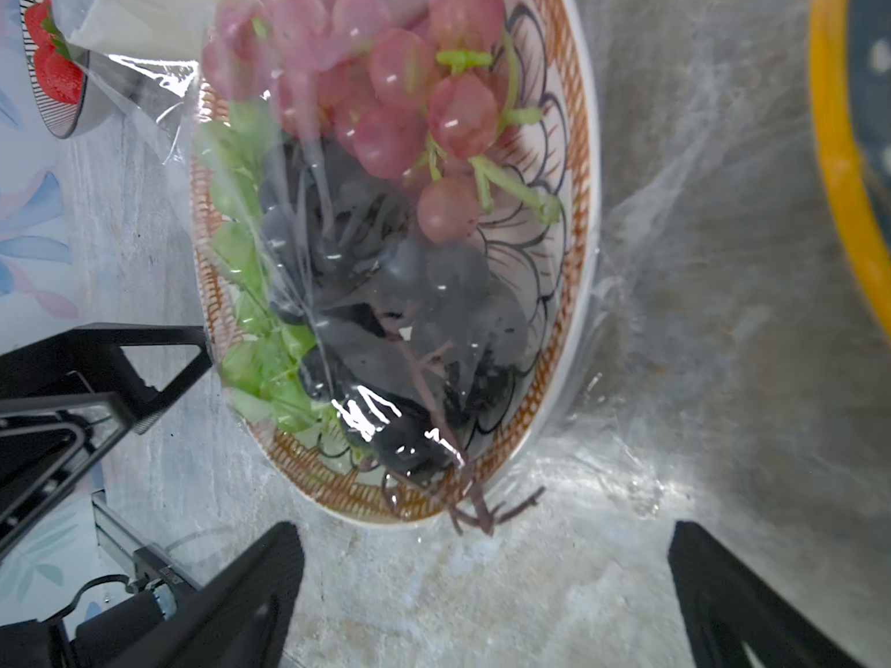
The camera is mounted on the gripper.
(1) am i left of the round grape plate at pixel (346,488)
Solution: Nope
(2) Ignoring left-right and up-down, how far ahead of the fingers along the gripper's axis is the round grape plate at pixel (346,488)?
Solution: Roughly 4.5 centimeters
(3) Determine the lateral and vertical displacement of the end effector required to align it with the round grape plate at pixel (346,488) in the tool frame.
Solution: Left: 5.8 centimeters / down: 3.4 centimeters
